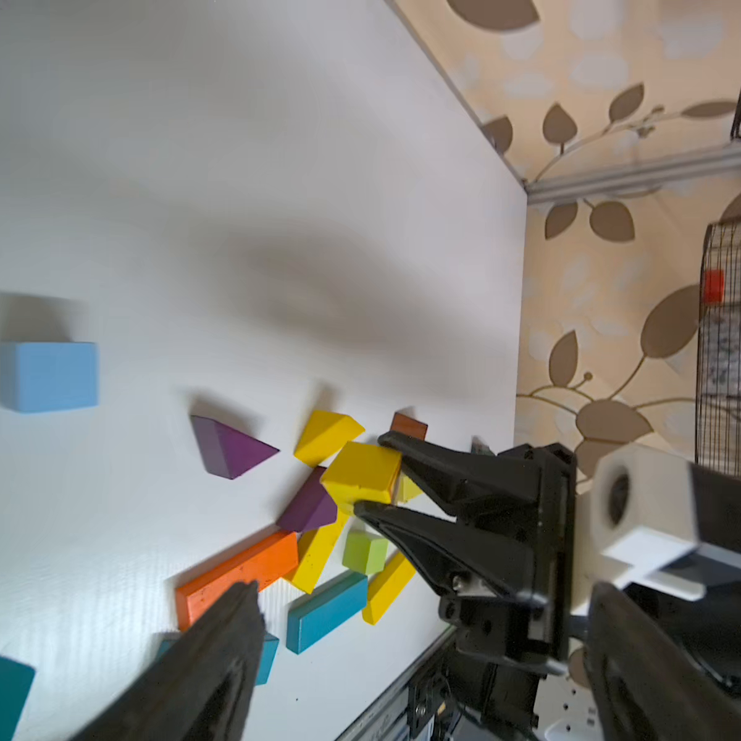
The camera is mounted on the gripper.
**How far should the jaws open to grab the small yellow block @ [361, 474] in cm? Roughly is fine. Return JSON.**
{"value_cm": 3}

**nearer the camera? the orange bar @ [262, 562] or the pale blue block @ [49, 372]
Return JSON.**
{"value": "pale blue block"}

